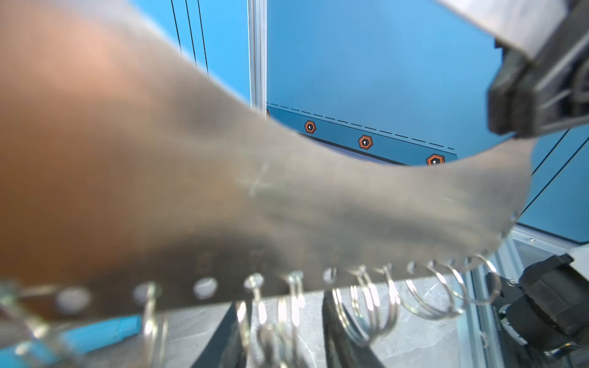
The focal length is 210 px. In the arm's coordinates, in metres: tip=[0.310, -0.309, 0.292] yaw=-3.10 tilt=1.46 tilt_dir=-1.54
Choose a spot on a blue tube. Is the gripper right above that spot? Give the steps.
Blue tube: pixel (86, 339)
Where the gripper would land: below the picture
Error right in the picture ≈ -0.262 m
Error up in the picture ≈ 0.079 m
Picture right, in the arm's axes = (cos(yaw), sin(yaw)) = (cos(-3.10), sin(-3.10)) = (-0.999, -0.042)
Picture up, in the arm's axes = (-sin(yaw), cos(yaw)) = (0.042, -0.999)
Move = error right · picture right + error up · picture up = -0.262 · (-0.999, -0.042) + 0.079 · (0.042, -0.999) = (0.265, -0.068) m
Goal = tip + move = (0.310, -0.309) + (0.265, -0.068) = (0.575, -0.377) m
Length of the move = √(0.265² + (-0.068)²) = 0.274 m
Lined up (within 0.02 m)? 0.274 ≥ 0.02, so no
